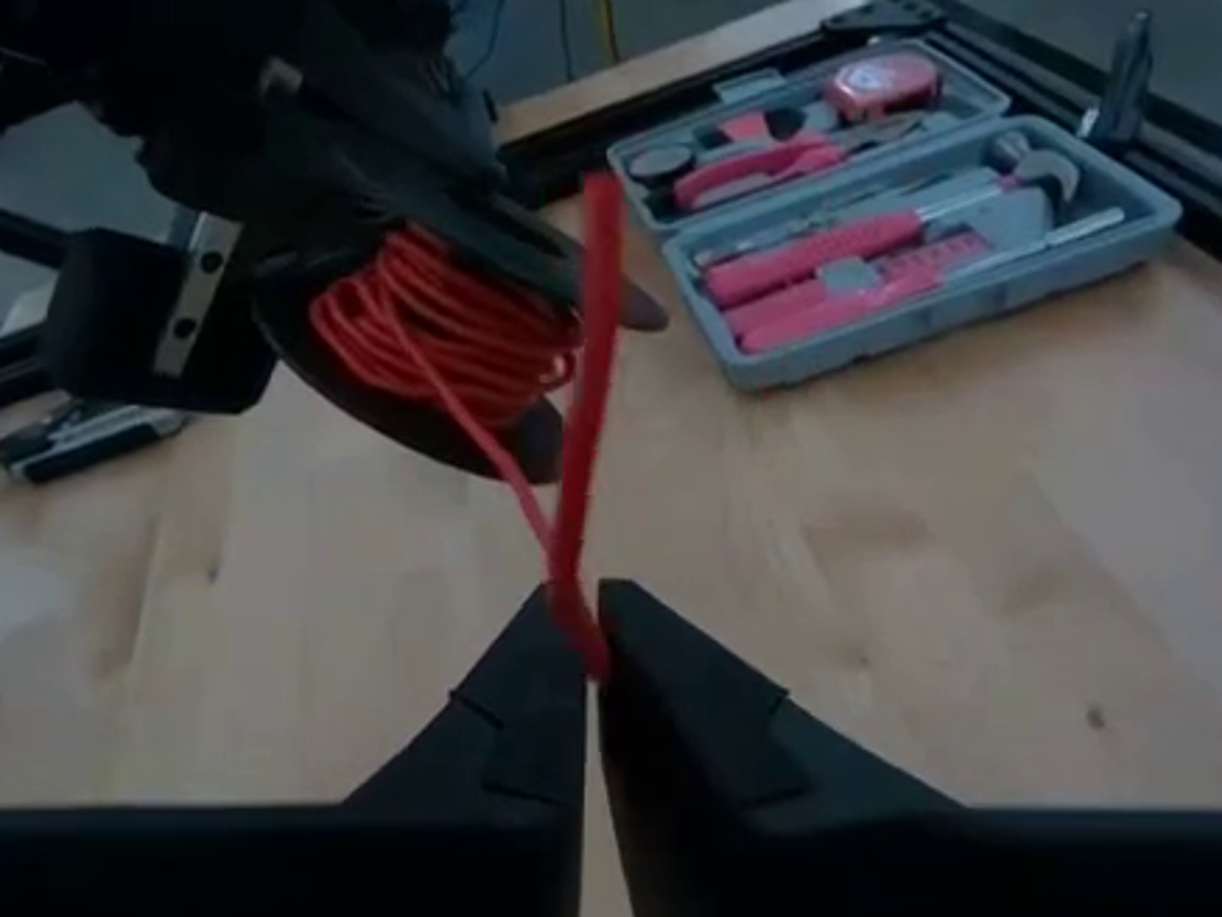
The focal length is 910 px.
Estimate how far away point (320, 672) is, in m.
0.379
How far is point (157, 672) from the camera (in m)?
0.409
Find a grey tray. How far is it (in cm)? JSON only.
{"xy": [1013, 283], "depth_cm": 38.6}
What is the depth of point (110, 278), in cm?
23.2
